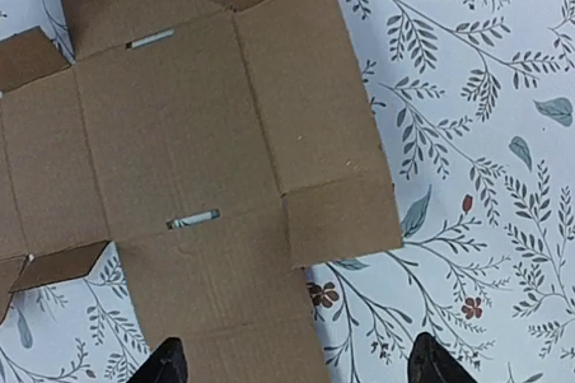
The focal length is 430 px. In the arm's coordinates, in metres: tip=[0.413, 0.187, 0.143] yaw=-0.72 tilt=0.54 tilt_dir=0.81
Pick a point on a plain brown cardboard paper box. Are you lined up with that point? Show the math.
Plain brown cardboard paper box: pixel (237, 117)
Spot straight below the gripper: (289, 260)
Error right in the picture ≈ -0.027 m
Error up in the picture ≈ 0.076 m
Picture right, in the arm's axes = (cos(yaw), sin(yaw)) = (cos(-0.72), sin(-0.72)) = (0.752, -0.659)
Picture up, in the arm's axes = (-sin(yaw), cos(yaw)) = (0.659, 0.752)
Move = error right × picture right + error up × picture up = -0.027 × (0.752, -0.659) + 0.076 × (0.659, 0.752) = (0.030, 0.075) m
Goal = tip + move = (0.413, 0.187) + (0.030, 0.075) = (0.443, 0.262) m
Length of the move = √(0.030² + 0.075²) = 0.081 m
Lined up (within 0.02 m)? 0.081 ≥ 0.02, so no
